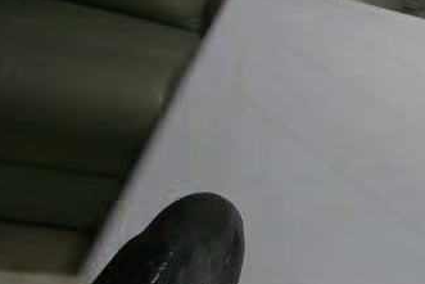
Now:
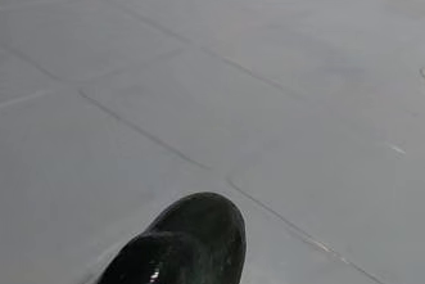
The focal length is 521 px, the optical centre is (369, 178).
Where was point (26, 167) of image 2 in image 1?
[320, 245]
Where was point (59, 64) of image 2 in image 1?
[313, 139]
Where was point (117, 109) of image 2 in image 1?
[369, 190]
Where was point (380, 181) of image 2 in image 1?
out of view
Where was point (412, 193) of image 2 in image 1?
out of view
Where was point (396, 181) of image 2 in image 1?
out of view
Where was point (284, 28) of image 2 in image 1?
out of view
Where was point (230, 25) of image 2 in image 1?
out of view
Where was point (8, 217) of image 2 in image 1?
out of view
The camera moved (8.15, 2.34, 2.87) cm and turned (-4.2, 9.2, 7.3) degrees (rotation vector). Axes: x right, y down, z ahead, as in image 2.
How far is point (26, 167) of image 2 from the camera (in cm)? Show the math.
In image 1: (320, 245)
Lens distortion: small
Corrected for the turn = (320, 245) rotated by (4.2, -9.2, -7.3) degrees = (241, 219)
Parallax in x = 241 − 26 = 215 px
Pixels from centre = 241 − 369 = -128 px
Depth = (focal length × move right − pixels from centre × move ahead) / parallax = (521 × 8.15 − (-128) × 2.87) / 215 = (4246.15 − (-367.36)) / 215 = 4613.51 / 215 = 21.5 cm
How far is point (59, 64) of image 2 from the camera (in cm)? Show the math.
In image 1: (313, 139)
Lens distortion: small
Corrected for the turn = (313, 139) rotated by (4.2, -9.2, -7.3) degrees = (218, 112)
Parallax in x = 218 − 59 = 159 px
Pixels from centre = 218 − 369 = -151 px
Depth = (focal length × move right − pixels from centre × move ahead) / parallax = (521 × 8.15 − (-151) × 2.87) / 159 = (4246.15 − (-433.37)) / 159 = 4679.52 / 159 = 29.4 cm
